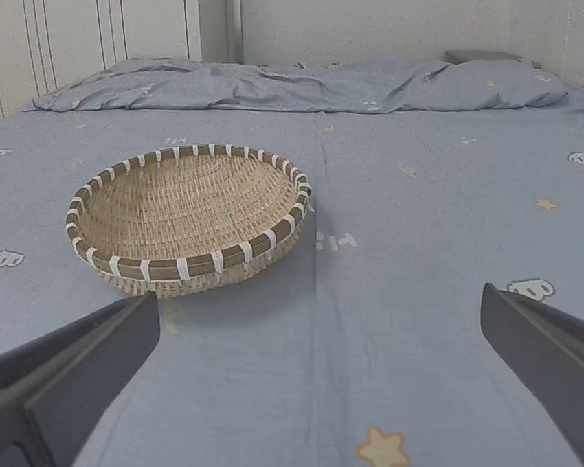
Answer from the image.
- sensor-to-pixel (376, 36) distance: 164 centimetres
- estimated 3D distance, pixel (56, 143) to pixel (163, 233): 47 centimetres
- real distance pixel (426, 237) to pixel (376, 36): 160 centimetres
- more remote of pixel (232, 21) and pixel (342, 169): Pixel (232, 21)
- pixel (163, 233) vs pixel (56, 143) nearer camera: Pixel (163, 233)
- lens-to-pixel (426, 237) distance: 44 centimetres
